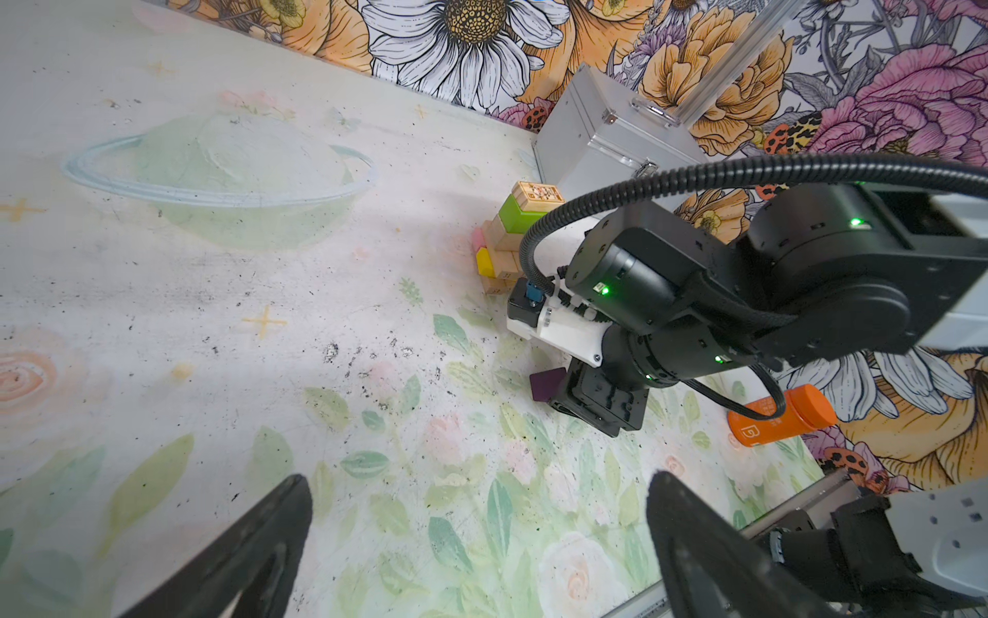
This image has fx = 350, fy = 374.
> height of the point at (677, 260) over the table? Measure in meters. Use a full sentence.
Measured up from the table, the point at (677, 260) is at 0.227 m.
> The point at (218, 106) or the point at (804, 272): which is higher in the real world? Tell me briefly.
The one that's higher is the point at (804, 272).
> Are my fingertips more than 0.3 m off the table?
No
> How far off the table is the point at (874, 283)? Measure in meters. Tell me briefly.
The point at (874, 283) is 0.277 m above the table.
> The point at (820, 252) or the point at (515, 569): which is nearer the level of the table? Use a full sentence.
Of the point at (820, 252) and the point at (515, 569), the point at (515, 569) is lower.
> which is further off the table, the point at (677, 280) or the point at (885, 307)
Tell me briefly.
The one that's higher is the point at (885, 307).
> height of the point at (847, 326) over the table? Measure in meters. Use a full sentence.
Measured up from the table, the point at (847, 326) is at 0.260 m.
